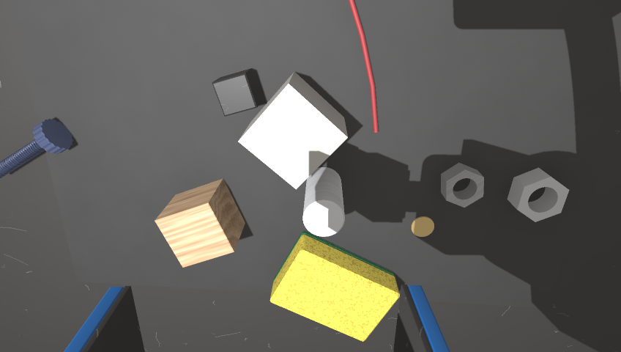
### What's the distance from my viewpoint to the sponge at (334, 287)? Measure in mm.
358 millimeters

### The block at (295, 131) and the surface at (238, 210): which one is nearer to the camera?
the block at (295, 131)

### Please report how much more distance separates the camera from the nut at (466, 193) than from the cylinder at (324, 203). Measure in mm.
59 millimeters

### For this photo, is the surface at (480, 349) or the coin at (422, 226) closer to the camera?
the coin at (422, 226)

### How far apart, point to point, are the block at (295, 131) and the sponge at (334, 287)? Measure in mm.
162 millimeters

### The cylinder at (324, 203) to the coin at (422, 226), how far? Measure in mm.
129 millimeters

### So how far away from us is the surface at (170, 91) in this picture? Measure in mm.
326 millimeters

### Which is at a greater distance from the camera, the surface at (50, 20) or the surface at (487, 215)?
the surface at (487, 215)

